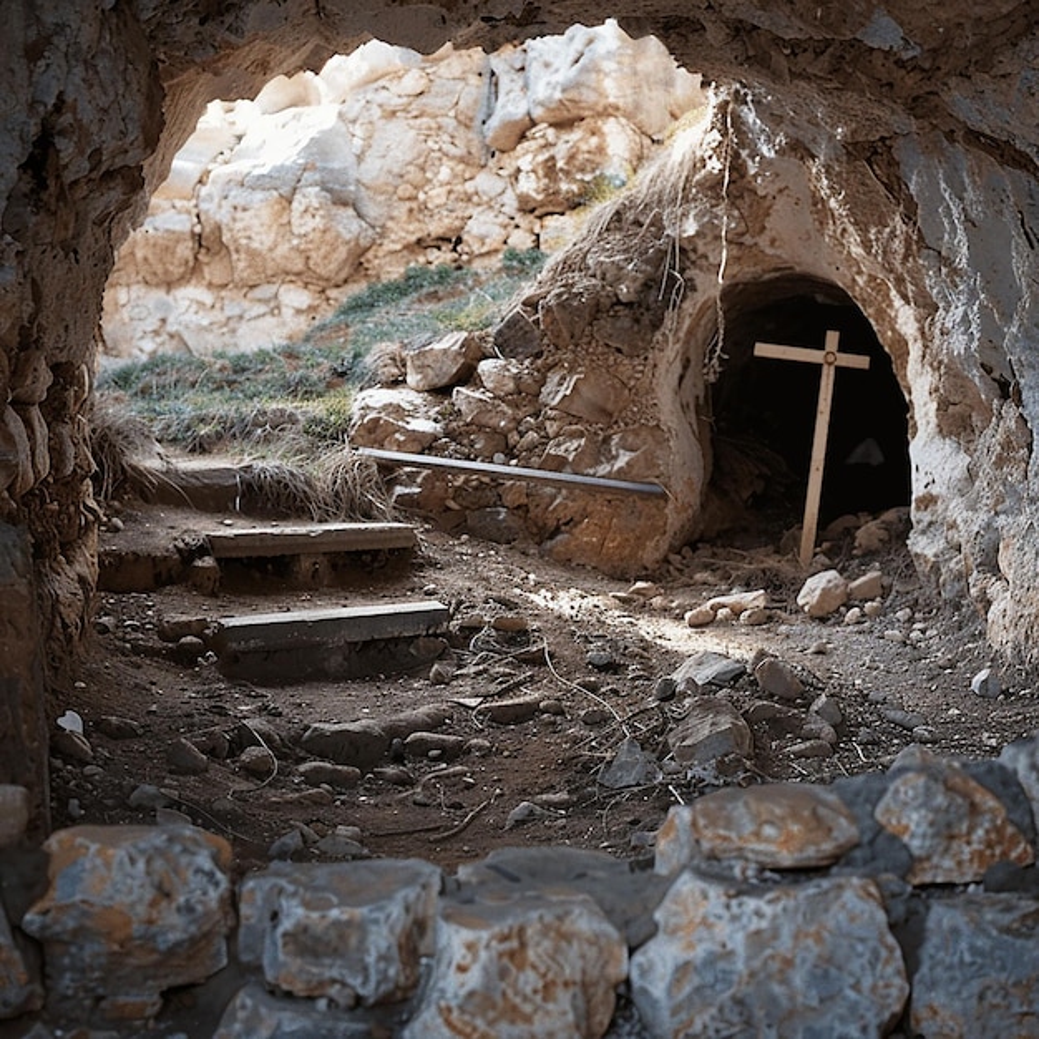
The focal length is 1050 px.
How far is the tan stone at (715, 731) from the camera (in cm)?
332.2
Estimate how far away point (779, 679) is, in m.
3.826
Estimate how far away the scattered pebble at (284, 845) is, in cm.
241.6
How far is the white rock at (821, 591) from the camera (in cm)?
546.1
